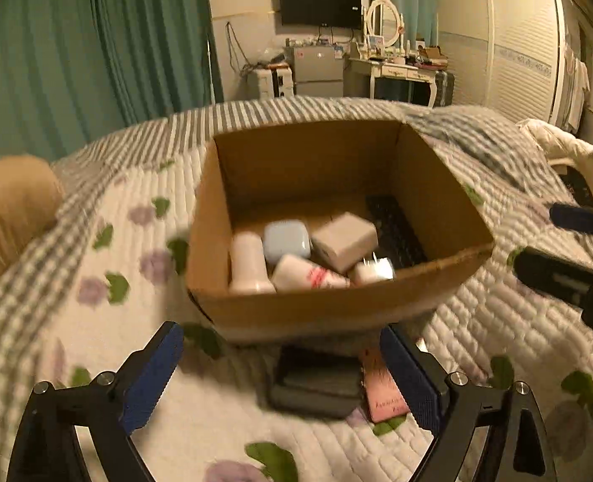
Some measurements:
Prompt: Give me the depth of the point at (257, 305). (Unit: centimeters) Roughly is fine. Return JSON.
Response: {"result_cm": 14}

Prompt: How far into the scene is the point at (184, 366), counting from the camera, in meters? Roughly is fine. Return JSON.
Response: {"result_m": 0.17}

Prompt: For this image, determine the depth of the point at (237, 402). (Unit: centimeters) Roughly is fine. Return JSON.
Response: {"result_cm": 17}

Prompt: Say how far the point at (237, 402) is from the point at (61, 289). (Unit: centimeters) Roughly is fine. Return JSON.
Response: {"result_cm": 19}

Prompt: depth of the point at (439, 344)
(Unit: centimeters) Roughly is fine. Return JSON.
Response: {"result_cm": 21}

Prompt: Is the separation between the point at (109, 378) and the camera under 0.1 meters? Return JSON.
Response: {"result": true}

